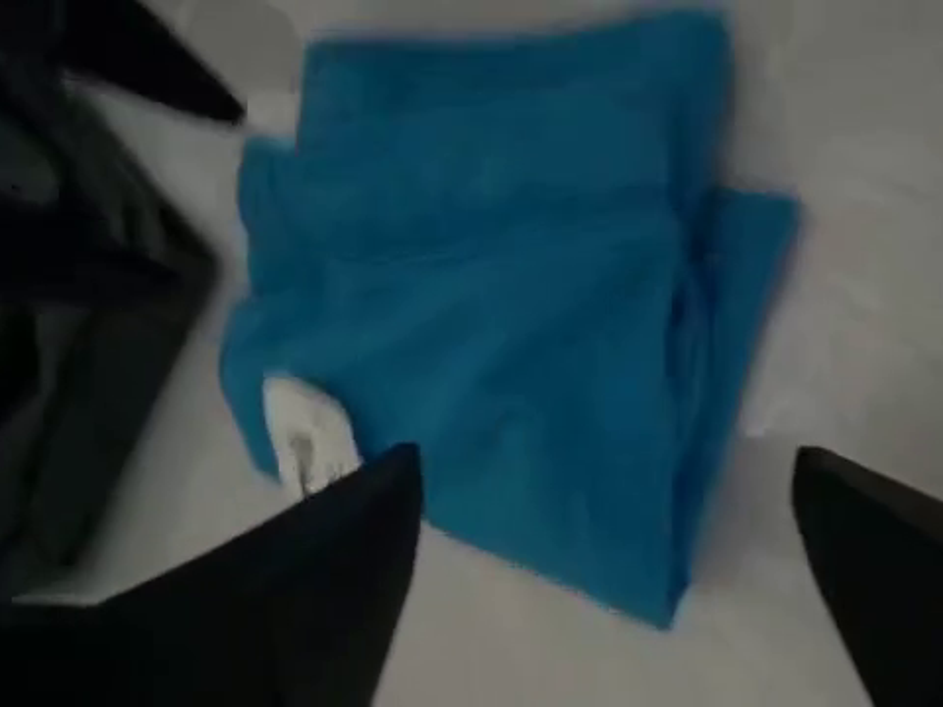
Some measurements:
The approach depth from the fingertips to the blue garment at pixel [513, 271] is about 8.6 centimetres.
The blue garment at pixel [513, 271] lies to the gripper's left.
